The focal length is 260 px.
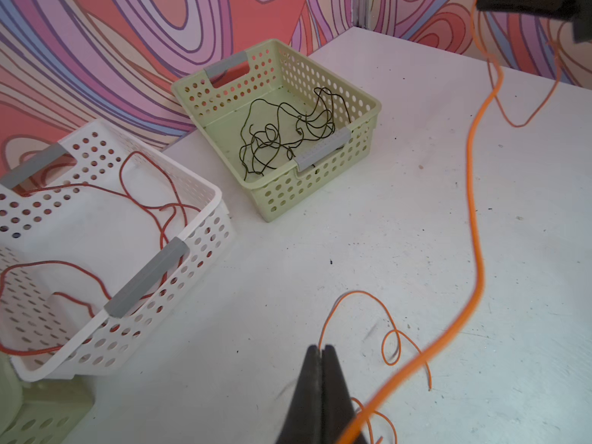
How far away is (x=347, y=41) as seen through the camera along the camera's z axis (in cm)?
60.9

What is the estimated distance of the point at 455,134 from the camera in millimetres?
387

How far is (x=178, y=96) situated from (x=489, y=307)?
0.518 meters

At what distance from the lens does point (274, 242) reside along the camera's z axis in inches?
13.50

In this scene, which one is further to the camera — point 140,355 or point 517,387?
point 140,355

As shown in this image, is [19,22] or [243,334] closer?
[243,334]

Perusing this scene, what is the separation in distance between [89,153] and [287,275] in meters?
0.367

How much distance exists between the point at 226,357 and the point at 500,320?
0.934 feet

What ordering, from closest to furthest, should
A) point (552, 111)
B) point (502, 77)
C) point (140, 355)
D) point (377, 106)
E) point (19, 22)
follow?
1. point (140, 355)
2. point (377, 106)
3. point (19, 22)
4. point (552, 111)
5. point (502, 77)

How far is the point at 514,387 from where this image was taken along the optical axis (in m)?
0.215

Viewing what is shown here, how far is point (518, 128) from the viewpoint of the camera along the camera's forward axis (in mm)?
369

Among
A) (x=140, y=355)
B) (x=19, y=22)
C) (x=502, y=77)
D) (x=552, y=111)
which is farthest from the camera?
(x=502, y=77)

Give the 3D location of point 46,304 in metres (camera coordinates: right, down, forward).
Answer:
(-0.290, 0.090, 0.331)

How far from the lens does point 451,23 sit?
1.756 feet

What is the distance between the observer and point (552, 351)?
0.727 ft

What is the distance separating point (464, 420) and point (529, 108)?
452 mm

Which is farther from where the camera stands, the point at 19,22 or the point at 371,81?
the point at 371,81

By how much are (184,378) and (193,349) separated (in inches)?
0.99

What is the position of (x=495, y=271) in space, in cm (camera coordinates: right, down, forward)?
(22.6, 5.2, 26.8)

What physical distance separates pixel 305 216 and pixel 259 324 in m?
0.141

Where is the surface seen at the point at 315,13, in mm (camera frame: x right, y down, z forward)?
(49, -468, 599)

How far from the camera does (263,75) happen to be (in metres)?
0.507

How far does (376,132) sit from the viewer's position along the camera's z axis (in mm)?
420
